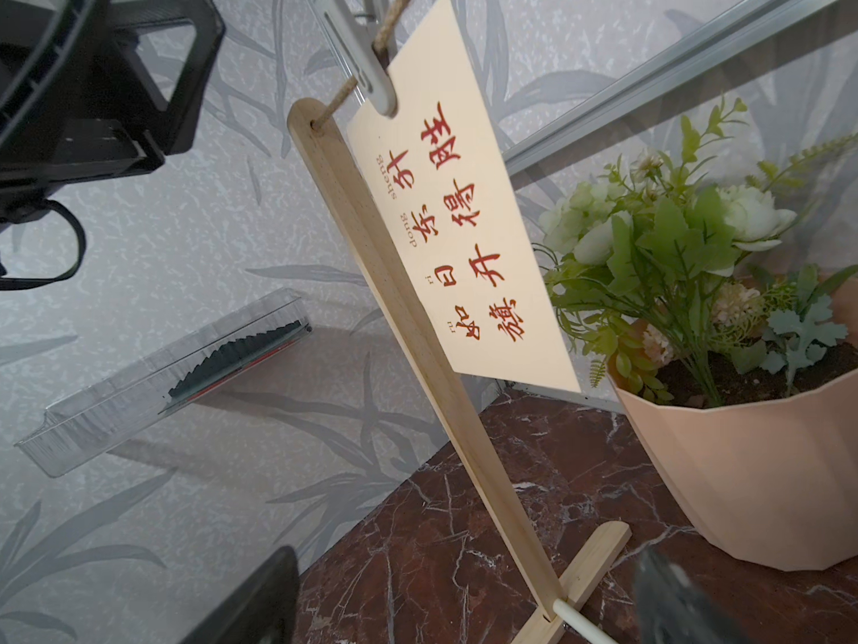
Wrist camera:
Find: distance between gripper tips and the flower pot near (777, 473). No need to be exact. Answer: Distance from the fingertips to the flower pot: 28 cm.
